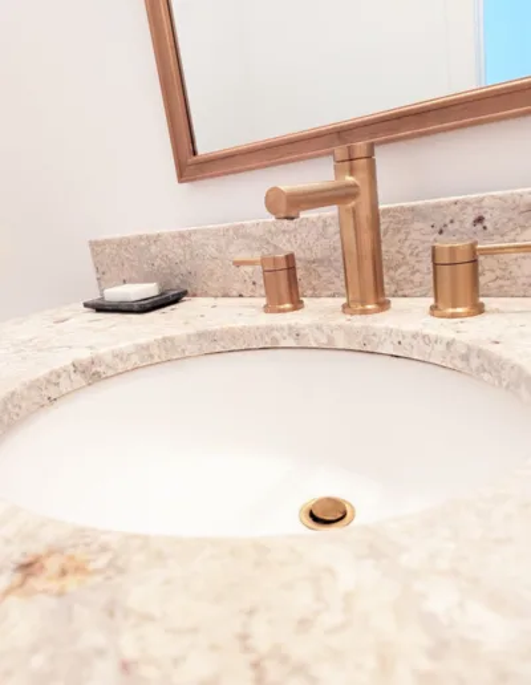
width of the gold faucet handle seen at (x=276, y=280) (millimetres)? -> 43 millimetres
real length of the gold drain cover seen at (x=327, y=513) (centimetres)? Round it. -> 5 centimetres
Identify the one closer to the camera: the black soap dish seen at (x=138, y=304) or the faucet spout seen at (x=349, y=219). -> The faucet spout
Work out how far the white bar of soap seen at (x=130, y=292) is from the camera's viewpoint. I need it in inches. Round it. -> 38 inches
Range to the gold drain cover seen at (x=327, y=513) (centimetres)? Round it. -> 72 centimetres
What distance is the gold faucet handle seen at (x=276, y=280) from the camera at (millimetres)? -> 860 millimetres
